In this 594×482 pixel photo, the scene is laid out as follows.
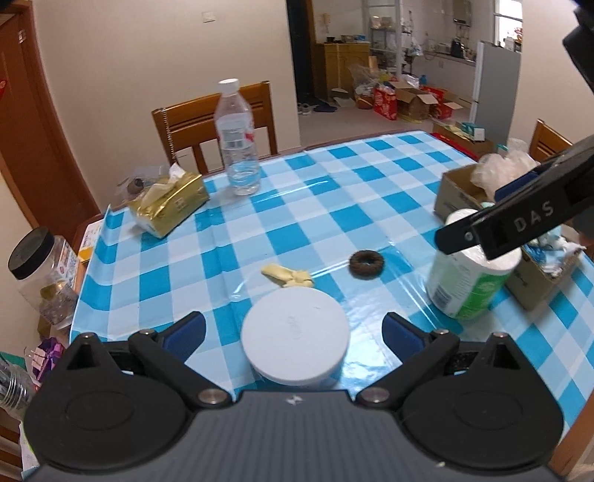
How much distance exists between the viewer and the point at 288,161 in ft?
2.01

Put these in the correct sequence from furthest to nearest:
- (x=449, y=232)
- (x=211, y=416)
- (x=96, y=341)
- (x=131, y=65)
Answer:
1. (x=131, y=65)
2. (x=449, y=232)
3. (x=96, y=341)
4. (x=211, y=416)

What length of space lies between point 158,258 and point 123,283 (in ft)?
0.25

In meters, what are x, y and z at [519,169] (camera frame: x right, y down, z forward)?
(0.383, -0.137, 0.339)

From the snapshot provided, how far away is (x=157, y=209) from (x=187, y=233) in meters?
0.07

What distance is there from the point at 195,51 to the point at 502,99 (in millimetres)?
2309

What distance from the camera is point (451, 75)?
3.31m

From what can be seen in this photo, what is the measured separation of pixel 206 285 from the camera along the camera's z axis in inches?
14.81

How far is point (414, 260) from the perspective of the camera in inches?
14.74

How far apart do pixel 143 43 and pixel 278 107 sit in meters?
1.16

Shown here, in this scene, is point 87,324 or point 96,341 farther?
point 87,324

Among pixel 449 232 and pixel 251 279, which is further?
pixel 251 279

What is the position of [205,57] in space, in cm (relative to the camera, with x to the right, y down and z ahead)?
(-61.3, -133.2, 150.5)

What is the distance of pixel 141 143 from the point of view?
1.72m

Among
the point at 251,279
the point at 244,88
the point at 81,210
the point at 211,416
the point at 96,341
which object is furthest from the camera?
the point at 81,210

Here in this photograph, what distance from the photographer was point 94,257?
1.293ft

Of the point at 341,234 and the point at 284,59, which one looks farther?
the point at 284,59

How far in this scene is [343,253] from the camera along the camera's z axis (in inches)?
15.65

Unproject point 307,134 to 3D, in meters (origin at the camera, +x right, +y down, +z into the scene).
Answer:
(0.139, -1.153, 2.607)

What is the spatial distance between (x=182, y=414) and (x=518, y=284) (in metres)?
0.41

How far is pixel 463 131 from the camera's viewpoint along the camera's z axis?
5.505ft

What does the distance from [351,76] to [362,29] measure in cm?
94.8

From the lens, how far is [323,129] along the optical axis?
8.859 ft
